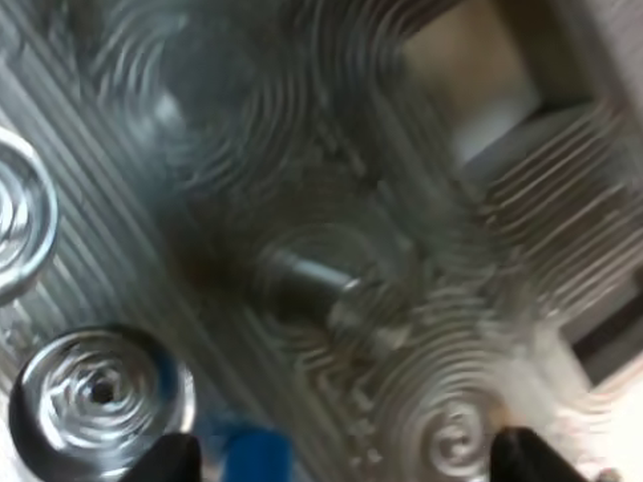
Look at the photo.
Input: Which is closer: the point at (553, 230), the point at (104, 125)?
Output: The point at (104, 125) is closest.
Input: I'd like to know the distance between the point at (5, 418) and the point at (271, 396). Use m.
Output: It's about 0.060 meters.
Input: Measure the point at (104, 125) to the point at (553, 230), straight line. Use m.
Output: My estimate is 0.115 meters.
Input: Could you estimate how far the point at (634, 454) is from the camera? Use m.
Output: Depth: 0.227 meters.
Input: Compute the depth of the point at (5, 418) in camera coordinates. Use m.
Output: Its depth is about 0.179 meters.
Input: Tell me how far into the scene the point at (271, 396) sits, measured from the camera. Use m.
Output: Approximately 0.195 meters.
